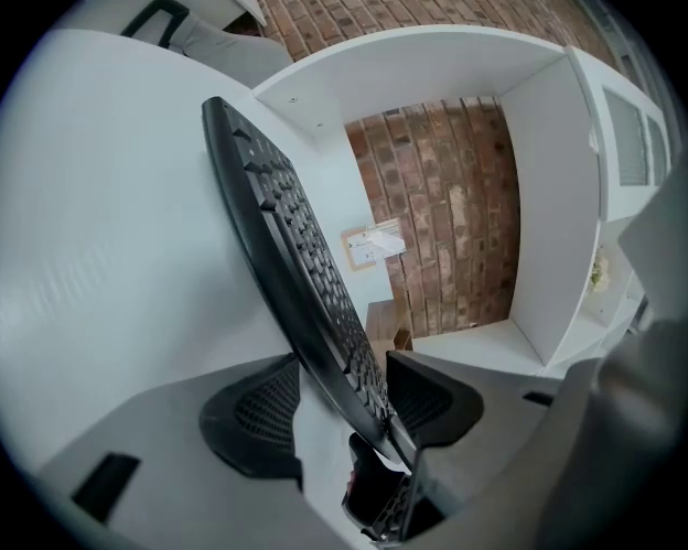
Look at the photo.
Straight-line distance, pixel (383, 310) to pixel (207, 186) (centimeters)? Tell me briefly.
Roughly 45.7 centimetres.
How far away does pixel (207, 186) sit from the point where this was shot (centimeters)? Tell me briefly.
Around 10.0 centimetres.
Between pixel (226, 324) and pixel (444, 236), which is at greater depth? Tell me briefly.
I'd go with pixel (444, 236).
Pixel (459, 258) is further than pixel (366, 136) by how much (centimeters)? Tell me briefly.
About 10.1 centimetres.
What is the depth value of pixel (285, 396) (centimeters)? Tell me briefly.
Estimated at 7.3 centimetres.
